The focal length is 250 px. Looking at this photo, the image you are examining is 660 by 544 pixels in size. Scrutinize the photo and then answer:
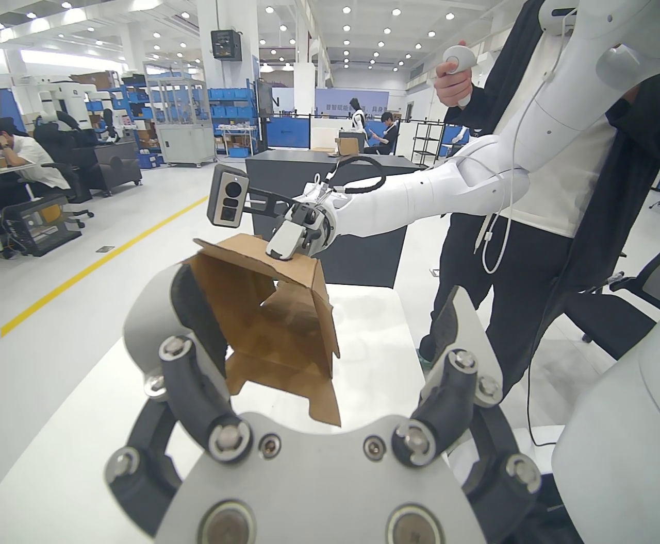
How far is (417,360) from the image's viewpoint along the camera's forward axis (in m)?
0.459

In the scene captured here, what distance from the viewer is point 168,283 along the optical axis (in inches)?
3.57

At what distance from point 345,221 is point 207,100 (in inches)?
258.16

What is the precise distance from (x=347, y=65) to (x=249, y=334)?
26.711ft

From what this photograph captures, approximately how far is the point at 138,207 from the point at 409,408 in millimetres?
3875

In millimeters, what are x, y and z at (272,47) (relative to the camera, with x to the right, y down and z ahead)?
(-1259, -5761, 5923)

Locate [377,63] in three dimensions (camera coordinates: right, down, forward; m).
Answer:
(1.421, -5.495, 6.127)

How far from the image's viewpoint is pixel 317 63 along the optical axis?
20.041 feet

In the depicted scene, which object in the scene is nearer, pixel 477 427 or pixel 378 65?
pixel 477 427

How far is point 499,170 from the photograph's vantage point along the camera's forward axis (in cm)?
38.5

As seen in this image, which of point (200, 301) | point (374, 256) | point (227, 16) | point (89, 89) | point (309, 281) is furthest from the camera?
point (227, 16)

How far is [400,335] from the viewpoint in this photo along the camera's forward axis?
0.513 meters

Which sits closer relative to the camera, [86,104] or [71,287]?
[71,287]

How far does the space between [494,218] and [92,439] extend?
903mm

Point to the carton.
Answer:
[289,320]

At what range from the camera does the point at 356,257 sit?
1207mm

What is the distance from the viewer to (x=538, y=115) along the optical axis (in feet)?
1.045

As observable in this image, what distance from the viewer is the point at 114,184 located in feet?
11.225
